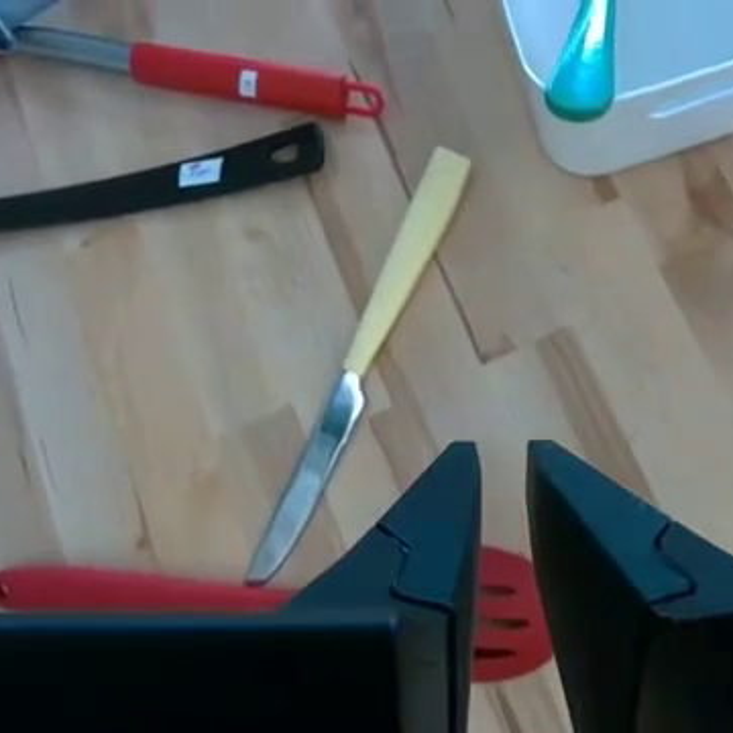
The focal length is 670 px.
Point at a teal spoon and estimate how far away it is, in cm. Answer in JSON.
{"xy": [583, 84], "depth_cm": 21.2}
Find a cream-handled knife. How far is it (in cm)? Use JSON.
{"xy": [438, 194], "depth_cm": 30.0}
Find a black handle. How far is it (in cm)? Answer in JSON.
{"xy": [279, 155], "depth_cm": 31.9}
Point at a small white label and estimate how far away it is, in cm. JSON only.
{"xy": [202, 172], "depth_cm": 32.4}
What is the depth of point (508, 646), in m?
0.271
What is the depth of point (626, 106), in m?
0.225
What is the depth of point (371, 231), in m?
0.313
